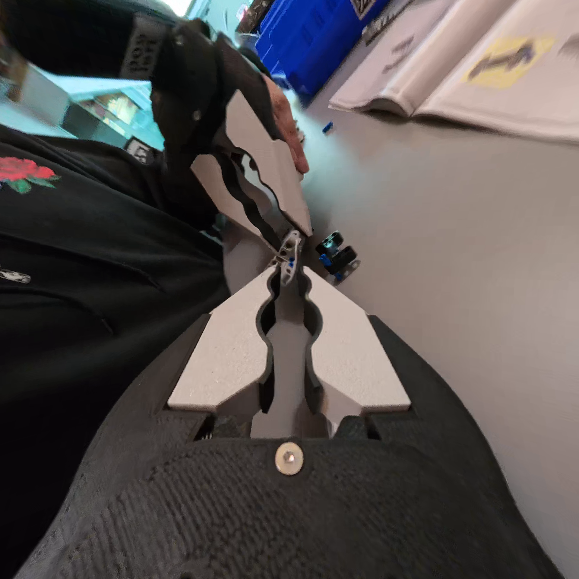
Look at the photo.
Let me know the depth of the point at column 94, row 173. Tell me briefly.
Roughly 30.9 cm.
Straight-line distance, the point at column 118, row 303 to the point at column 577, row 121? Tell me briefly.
Straight line: 32.5 cm.
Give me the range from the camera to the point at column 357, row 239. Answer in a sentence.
I'd say 18.9 cm.
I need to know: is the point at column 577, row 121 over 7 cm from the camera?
yep
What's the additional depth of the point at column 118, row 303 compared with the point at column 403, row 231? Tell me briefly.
Roughly 6.1 cm.
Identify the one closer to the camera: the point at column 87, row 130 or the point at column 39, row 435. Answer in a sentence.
Pretty sure it's the point at column 39, row 435.
